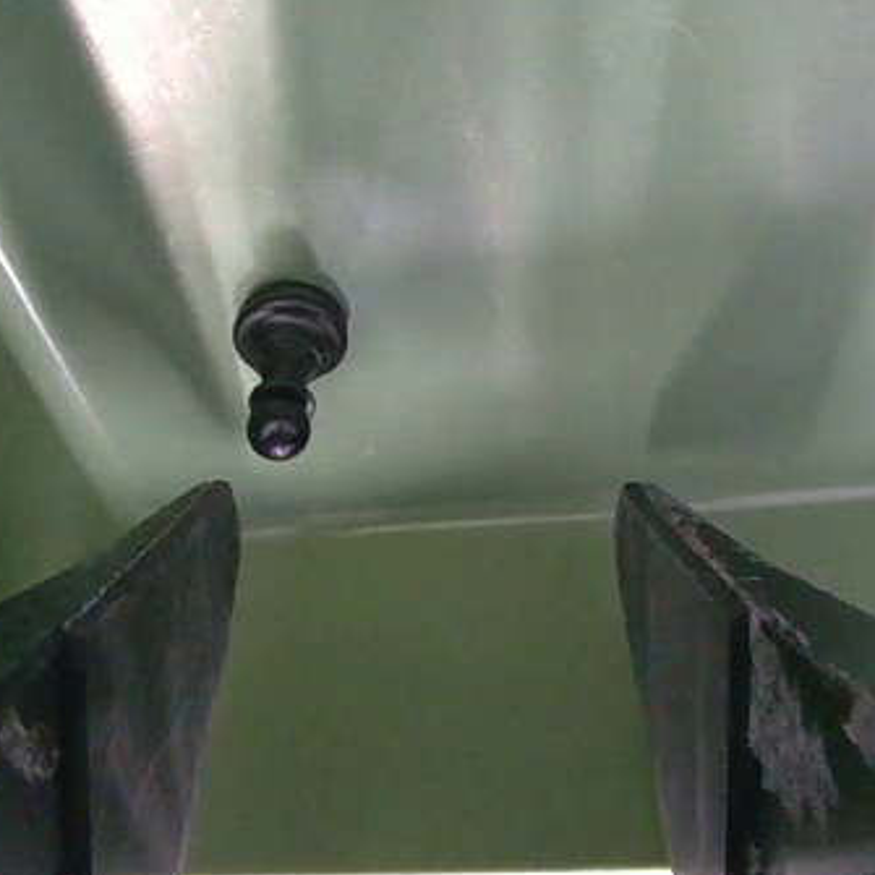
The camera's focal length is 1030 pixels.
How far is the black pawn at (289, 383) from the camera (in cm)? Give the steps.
Real size ≈ 2.4 cm
Edge pixels: (289, 283), (289, 458)
Size in the image = 458 - 283 = 175 px
Distance = focal length × real size / size in the image = 1030 × 2.4 / 175 = 14.1 cm
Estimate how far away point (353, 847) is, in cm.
13.8
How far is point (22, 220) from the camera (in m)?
0.13
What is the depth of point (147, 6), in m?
0.11
